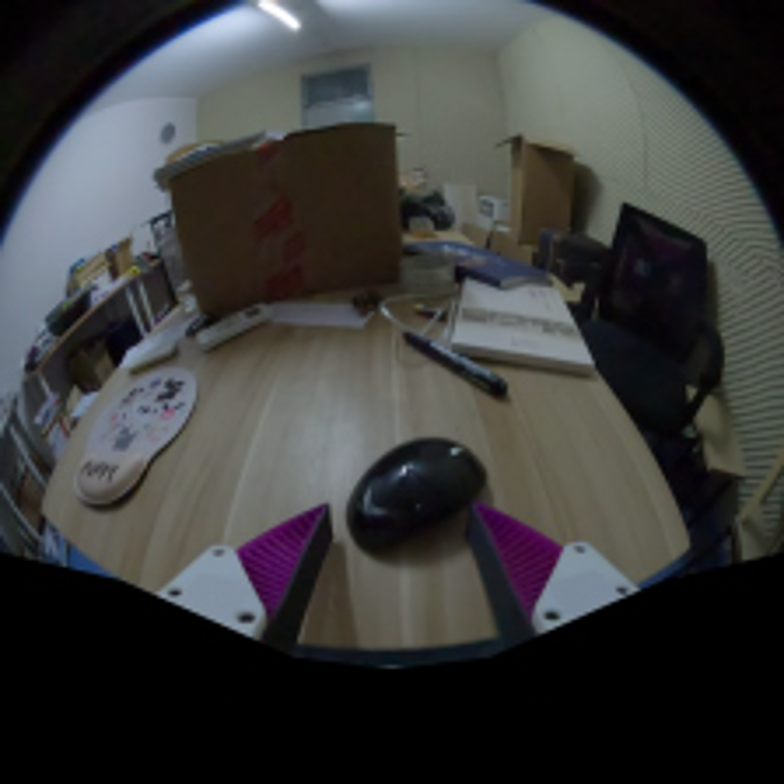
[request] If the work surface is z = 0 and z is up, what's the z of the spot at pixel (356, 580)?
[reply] It's 0.0 inches up.
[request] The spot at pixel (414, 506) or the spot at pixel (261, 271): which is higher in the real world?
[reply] It's the spot at pixel (261, 271).
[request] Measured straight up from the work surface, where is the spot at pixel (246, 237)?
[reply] Its height is 5.5 inches.
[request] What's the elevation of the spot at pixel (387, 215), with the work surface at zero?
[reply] Its height is 5.2 inches.
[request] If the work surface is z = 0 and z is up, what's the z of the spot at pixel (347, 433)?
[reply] Its height is 0.0 inches.
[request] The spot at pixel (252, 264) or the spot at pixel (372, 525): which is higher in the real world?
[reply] The spot at pixel (252, 264) is higher.
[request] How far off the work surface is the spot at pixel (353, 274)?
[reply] It's 1.2 inches up.
